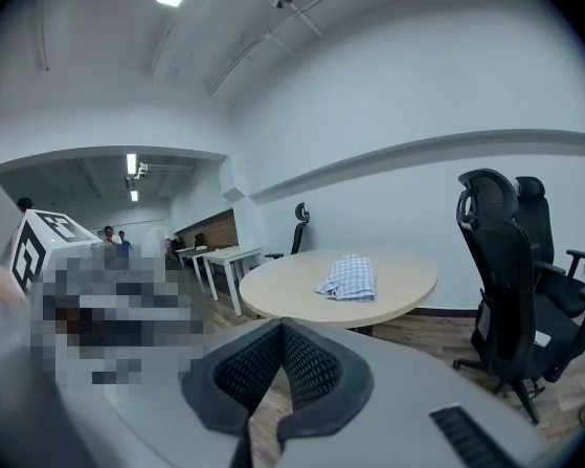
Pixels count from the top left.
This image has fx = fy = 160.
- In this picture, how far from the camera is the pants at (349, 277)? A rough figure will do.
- about 0.5 m
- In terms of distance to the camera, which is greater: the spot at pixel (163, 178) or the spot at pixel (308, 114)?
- the spot at pixel (163, 178)
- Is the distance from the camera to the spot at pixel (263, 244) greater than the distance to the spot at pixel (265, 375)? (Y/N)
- Y
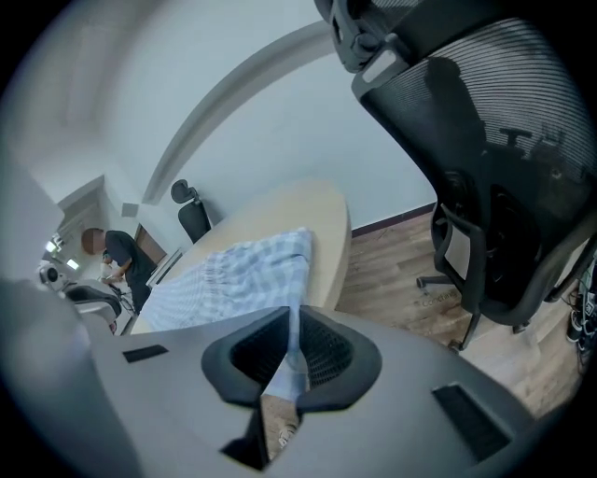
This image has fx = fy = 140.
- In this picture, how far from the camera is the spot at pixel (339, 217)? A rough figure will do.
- about 0.2 m
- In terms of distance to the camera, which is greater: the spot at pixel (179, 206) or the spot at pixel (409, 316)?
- the spot at pixel (179, 206)
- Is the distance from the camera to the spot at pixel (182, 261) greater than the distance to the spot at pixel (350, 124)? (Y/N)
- N
